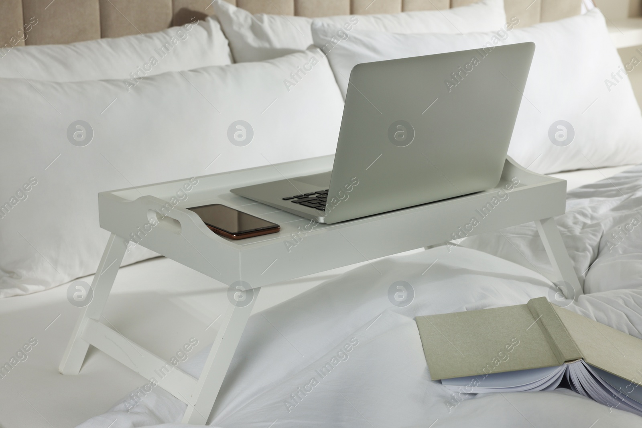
the silver laptop @ (x=413, y=134) major axis length - 35.4 cm.
range to the smartphone @ (x=234, y=222) - 108.6 cm.
line length the smartphone @ (x=234, y=222) to the silver laptop @ (x=413, y=134) - 23.6 cm.
